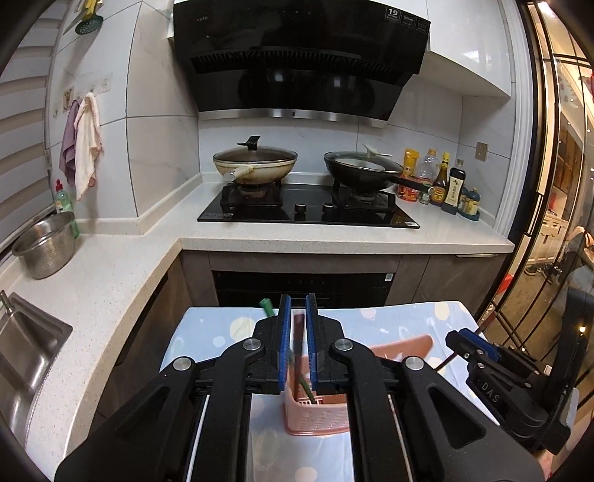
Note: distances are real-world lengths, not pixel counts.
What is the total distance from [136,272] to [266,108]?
33.23 inches

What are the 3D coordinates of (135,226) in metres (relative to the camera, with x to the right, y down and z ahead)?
(-0.492, -0.043, 0.567)

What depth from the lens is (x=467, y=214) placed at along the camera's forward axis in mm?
899

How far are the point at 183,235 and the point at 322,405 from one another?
0.580 meters

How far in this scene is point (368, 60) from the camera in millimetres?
592

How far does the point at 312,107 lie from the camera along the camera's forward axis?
0.896 meters

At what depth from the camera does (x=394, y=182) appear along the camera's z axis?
0.709 meters

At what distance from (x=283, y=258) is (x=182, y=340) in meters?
0.365

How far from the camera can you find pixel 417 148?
3.483 ft

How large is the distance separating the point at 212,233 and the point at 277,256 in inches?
7.81

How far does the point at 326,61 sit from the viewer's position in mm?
656

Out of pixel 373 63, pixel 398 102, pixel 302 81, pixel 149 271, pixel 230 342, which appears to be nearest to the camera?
pixel 230 342

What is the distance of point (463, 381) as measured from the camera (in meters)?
0.290

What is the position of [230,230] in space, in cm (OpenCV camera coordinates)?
(-19.5, -2.9, 64.3)

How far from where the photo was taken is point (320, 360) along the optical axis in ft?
0.232

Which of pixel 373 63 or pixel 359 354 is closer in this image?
pixel 359 354

